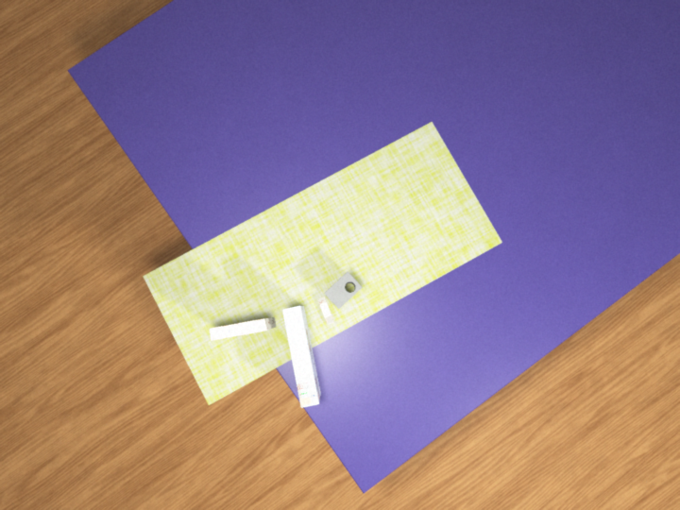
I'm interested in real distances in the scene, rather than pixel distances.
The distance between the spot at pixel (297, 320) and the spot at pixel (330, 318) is 4.5 inches.
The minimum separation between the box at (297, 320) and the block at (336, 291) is 1.9 inches.
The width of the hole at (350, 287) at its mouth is 0.8 inches.
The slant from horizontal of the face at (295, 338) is 0 deg.
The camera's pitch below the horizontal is 84 deg.
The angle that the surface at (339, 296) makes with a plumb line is 90 deg.
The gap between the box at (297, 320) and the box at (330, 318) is 1.2 inches.
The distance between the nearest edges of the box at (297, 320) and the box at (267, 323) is 1.2 inches.
